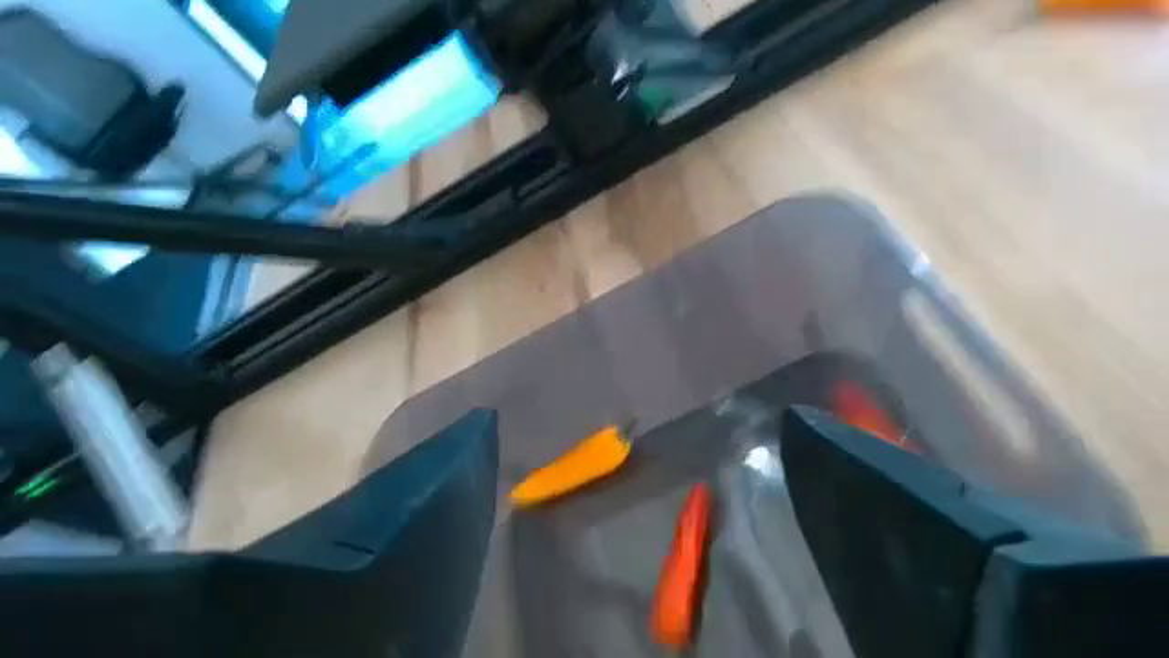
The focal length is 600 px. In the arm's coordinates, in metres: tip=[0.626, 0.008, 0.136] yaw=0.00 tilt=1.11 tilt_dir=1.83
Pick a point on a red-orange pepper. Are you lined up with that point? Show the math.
Red-orange pepper: pixel (676, 596)
Where the gripper would land if lowered vertically: (806, 605)
Gap right in the image ≈ -0.044 m
Gap up in the image ≈ 0.007 m
Image right, in the arm's axes = (cos(yaw), sin(yaw)) = (cos(0.00), sin(0.00)) = (1.000, 0.000)
Image up, in the arm's axes = (-sin(yaw), cos(yaw)) = (0.000, 1.000)
Move = gap right · image right + gap up · image up = -0.044 · (1.000, 0.000) + 0.007 · (0.000, 1.000) = (-0.044, 0.007) m
Target = tip + move = (0.626, 0.008) + (-0.044, 0.007) = (0.582, 0.015) m
Distance to move = √((-0.044)² + 0.007²) = 0.045 m
Lined up (within 0.02 m)? 0.045 ≥ 0.02, so no
